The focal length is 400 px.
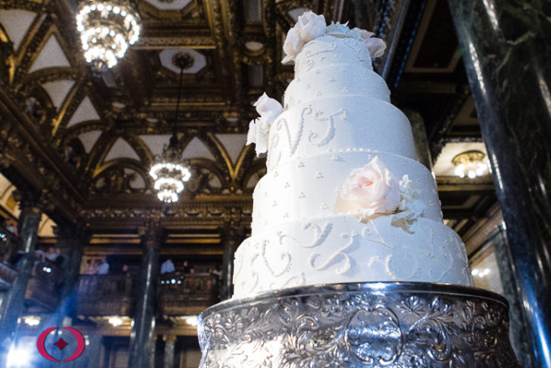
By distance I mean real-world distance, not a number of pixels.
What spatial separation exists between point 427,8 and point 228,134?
1030 centimetres

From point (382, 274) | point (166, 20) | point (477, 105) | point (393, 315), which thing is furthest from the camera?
point (166, 20)

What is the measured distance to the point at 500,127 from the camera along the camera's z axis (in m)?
1.94

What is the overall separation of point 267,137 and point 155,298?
12.6 meters

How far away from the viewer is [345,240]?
5.28 feet

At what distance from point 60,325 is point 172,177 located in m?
6.91

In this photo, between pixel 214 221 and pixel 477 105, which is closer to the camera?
pixel 477 105

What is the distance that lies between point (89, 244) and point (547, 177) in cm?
1767

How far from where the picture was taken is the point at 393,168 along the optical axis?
1.92 meters

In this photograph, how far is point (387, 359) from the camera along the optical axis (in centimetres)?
117

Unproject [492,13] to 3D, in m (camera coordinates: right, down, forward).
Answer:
(1.19, -0.93, 2.12)

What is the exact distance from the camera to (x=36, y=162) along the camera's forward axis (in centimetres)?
1195

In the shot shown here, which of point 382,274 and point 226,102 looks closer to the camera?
point 382,274

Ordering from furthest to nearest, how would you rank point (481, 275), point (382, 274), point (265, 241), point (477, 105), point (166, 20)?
point (481, 275) > point (166, 20) > point (477, 105) > point (265, 241) > point (382, 274)

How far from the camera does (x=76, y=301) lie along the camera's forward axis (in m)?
13.9

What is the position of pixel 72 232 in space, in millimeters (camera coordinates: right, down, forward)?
(-7098, 1667, 14520)

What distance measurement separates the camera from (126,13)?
6.88 meters

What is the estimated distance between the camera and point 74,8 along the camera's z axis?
10196 mm

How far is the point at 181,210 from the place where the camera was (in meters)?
15.3

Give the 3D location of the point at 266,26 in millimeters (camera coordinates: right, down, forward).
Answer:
(-240, -4172, 10540)

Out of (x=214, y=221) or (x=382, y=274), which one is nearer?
(x=382, y=274)

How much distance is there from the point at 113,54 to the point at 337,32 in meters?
5.25

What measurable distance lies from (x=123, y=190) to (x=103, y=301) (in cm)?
394
